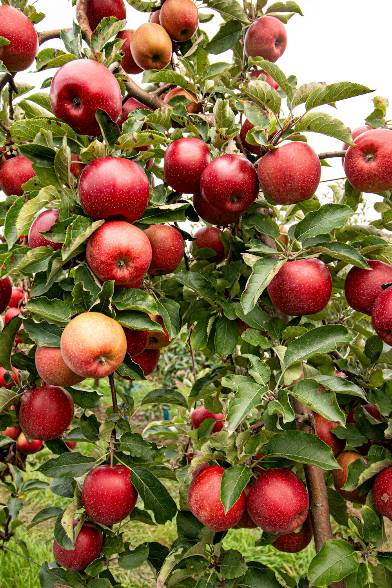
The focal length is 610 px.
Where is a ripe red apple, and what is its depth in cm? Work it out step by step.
Location: (84, 95)
Opposite edges: (71, 62), (100, 133)
Size in the image = √((100 − 71)² + (133 − 62)²) = 77 px
Physical size ≈ 8.2 cm
Depth = focal length × physical size ÷ size in the image = 610 × 8.2 ÷ 77 = 65.0 cm
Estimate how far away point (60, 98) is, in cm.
64.6
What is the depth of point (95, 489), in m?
0.703
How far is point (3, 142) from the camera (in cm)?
80.9
